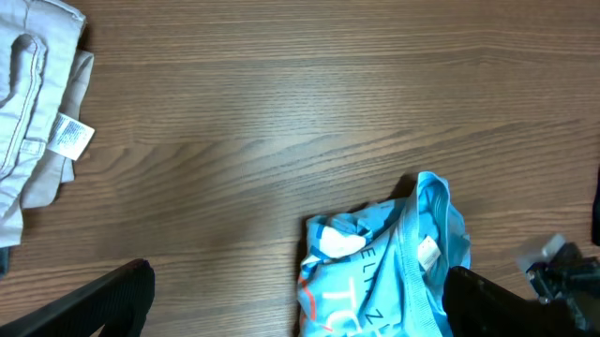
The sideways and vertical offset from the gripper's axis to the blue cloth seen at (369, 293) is 8 cm to the right and 20 cm down.
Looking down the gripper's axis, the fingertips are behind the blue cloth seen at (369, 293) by 17 cm.
